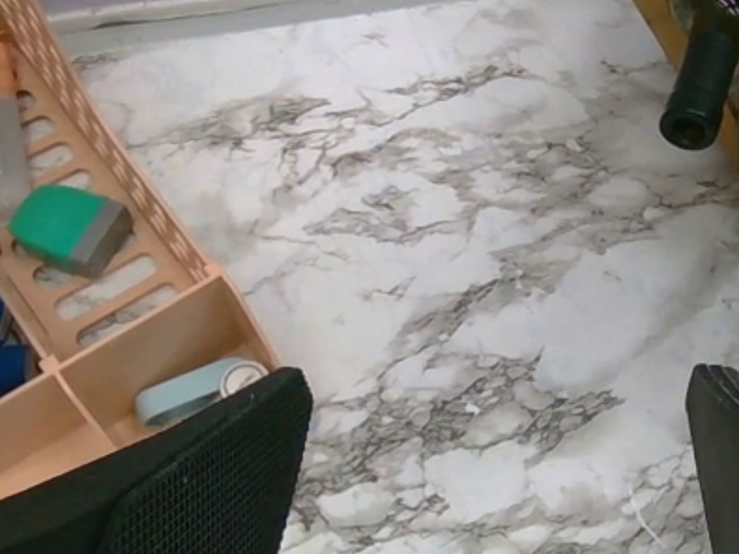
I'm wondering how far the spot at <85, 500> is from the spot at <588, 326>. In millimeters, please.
about 432 millimetres

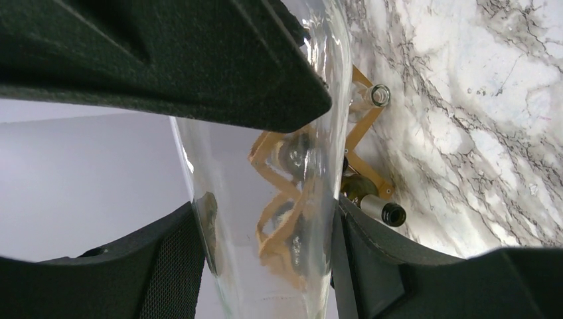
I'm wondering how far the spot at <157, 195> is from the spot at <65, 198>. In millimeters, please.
about 204 millimetres

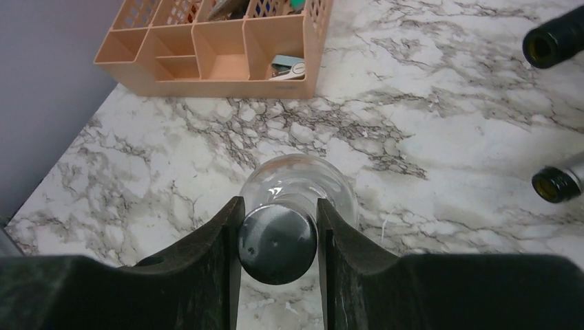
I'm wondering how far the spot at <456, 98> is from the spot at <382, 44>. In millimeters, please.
about 129 millimetres

